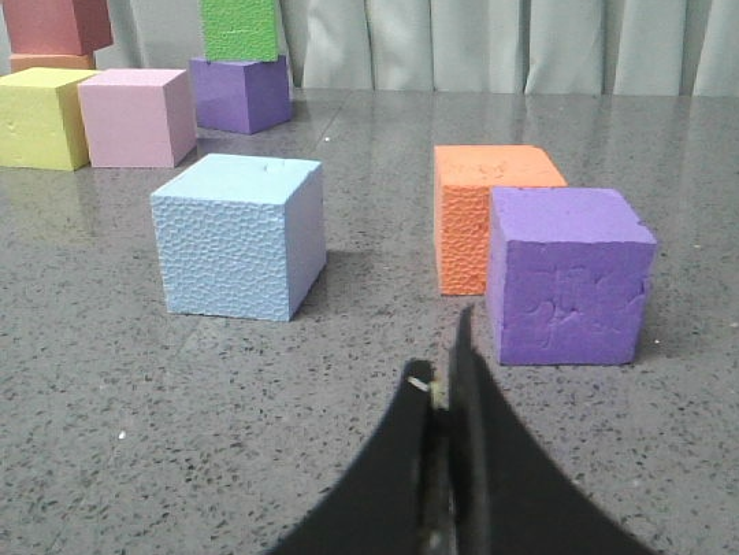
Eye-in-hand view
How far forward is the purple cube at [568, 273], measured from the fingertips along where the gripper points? 0.145 m.
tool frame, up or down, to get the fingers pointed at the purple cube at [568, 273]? Down.
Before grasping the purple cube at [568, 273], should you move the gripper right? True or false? True.
